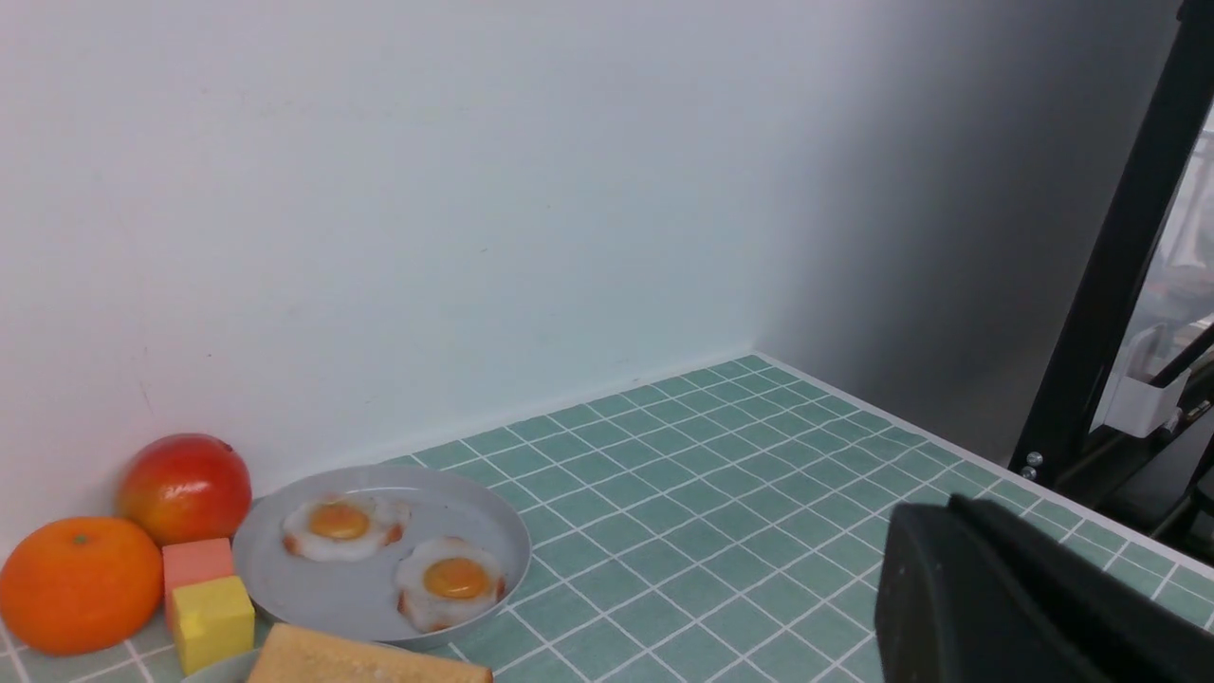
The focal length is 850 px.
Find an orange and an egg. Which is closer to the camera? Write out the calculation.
Orange: at (82, 575), depth: about 43.1 cm
Egg: at (449, 575), depth: about 54.0 cm
Compare the depths: 43.1 < 54.0
Answer: orange
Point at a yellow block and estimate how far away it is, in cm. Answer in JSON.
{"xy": [212, 608], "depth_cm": 45.0}
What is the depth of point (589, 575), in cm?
59.7
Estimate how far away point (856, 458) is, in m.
0.85
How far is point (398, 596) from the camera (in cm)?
53.1
